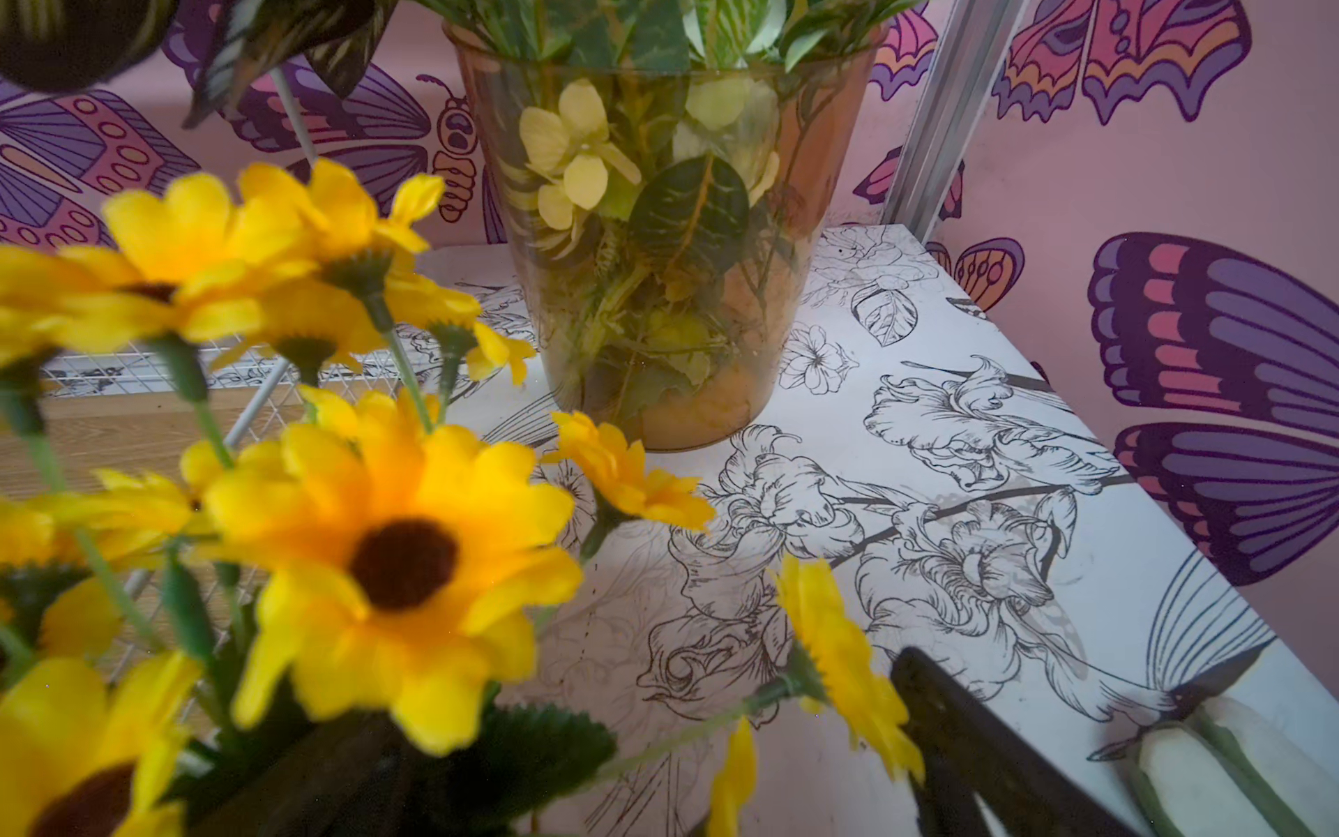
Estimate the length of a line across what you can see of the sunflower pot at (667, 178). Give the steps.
True size ≈ 15.9 cm
Edges: (656, 449), (664, 71)
Size in the image = √((664 - 656)² + (449 - 71)²) = 378 px
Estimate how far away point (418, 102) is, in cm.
35.6
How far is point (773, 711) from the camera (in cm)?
17.2
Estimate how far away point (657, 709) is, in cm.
17.3
